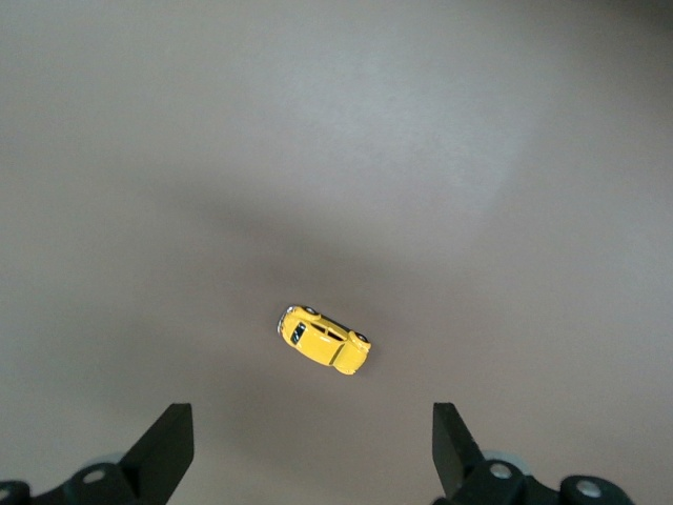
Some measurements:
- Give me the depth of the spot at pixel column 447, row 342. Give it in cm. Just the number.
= 48.7
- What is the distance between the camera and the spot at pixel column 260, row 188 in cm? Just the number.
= 44.9
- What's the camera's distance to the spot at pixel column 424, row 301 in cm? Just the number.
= 47.6
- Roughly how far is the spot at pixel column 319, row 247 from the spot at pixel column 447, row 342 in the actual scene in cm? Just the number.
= 19.1
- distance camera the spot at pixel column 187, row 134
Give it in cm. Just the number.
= 43.6
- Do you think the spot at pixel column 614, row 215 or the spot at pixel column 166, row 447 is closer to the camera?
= spot at pixel column 166, row 447
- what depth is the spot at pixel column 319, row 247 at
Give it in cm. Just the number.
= 46.3
